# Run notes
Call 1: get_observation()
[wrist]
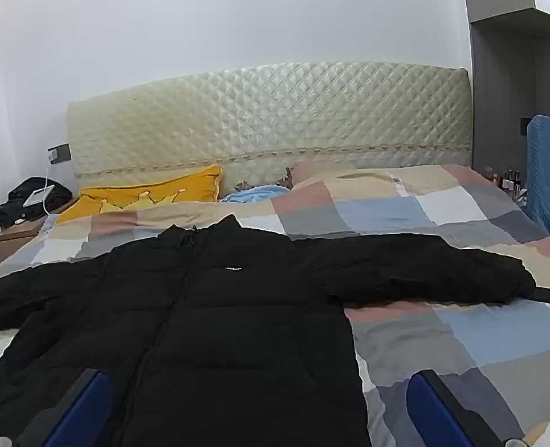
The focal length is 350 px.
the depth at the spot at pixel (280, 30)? 1.32 m
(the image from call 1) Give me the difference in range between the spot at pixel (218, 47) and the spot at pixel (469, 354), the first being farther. 0.89 m
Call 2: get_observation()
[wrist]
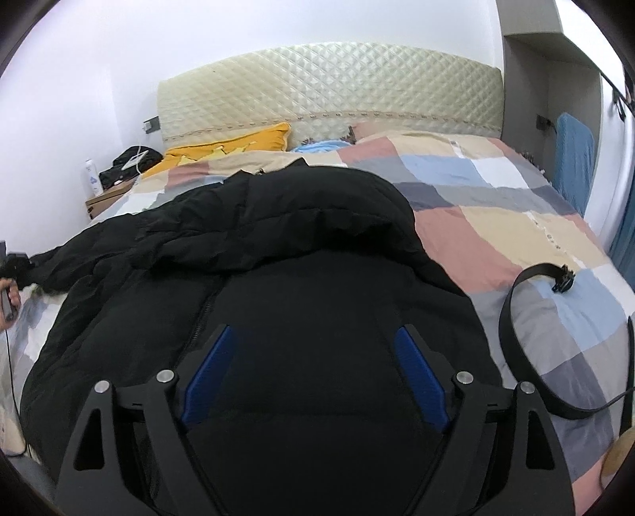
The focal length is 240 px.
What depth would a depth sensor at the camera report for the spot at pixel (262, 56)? 0.77 m
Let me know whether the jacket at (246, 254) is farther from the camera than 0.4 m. No
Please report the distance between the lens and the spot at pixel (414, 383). 0.08 m
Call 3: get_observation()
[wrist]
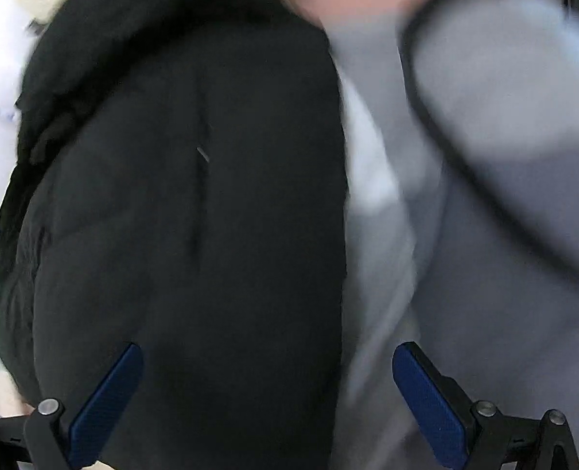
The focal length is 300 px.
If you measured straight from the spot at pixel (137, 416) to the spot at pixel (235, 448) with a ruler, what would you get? 0.05 m
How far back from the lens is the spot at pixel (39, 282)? 0.19 m
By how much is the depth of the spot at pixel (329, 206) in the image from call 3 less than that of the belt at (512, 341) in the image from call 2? 0.07 m
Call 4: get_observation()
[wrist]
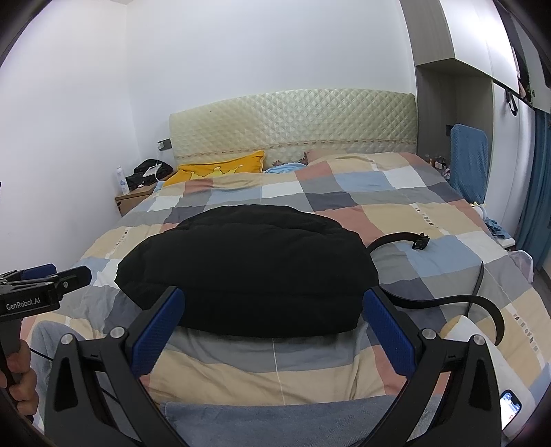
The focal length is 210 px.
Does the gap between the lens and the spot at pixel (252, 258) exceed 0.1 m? Yes
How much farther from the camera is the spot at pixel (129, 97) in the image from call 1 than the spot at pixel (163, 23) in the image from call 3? 1.12 m
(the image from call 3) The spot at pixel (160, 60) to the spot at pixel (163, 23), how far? 0.04 m
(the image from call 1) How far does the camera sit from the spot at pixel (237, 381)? 0.38 m
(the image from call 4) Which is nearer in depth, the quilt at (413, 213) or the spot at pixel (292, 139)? The quilt at (413, 213)
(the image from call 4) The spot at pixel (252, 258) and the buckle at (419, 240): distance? 0.49 m
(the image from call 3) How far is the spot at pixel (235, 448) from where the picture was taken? 0.09 m
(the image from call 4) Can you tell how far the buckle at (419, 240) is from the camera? 0.51 m
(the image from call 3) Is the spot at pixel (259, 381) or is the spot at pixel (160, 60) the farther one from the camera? The spot at pixel (160, 60)
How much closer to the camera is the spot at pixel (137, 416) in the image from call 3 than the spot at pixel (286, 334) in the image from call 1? 0.38 m
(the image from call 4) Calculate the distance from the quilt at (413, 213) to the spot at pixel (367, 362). 0.61 m
